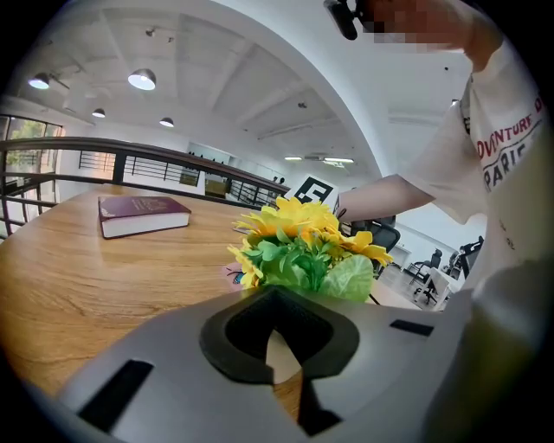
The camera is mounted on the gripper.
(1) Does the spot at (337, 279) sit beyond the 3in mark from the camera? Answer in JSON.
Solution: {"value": true}
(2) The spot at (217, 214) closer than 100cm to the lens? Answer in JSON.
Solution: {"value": true}
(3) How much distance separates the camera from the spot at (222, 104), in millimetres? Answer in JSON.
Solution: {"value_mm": 3271}
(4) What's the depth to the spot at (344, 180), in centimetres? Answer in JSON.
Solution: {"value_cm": 462.1}
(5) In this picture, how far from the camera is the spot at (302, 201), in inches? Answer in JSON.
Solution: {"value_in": 8.4}
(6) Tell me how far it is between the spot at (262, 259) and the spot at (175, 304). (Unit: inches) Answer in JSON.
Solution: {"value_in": 5.4}
